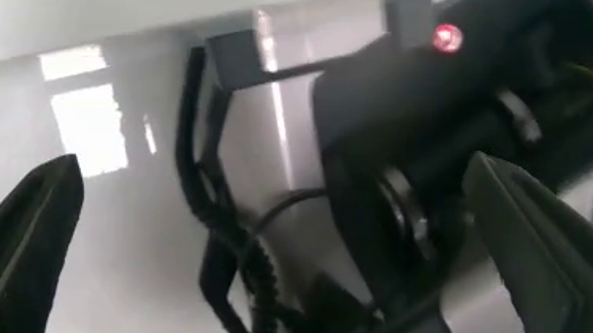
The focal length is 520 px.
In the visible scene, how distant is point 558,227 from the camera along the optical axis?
104 mm

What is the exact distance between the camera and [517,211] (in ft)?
0.354

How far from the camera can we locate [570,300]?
0.089m

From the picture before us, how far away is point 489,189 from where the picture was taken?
0.121 metres

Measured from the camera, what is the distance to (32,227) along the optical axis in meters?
0.094

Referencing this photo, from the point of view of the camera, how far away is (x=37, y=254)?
94mm

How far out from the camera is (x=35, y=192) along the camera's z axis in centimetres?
10.4
